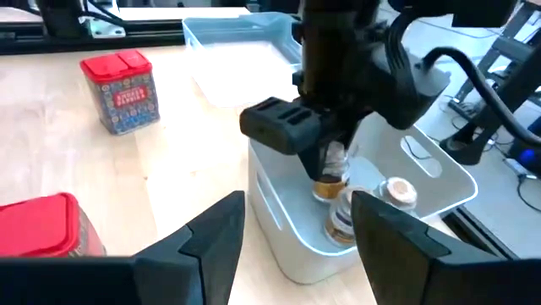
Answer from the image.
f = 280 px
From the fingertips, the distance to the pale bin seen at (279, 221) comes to 12 cm.
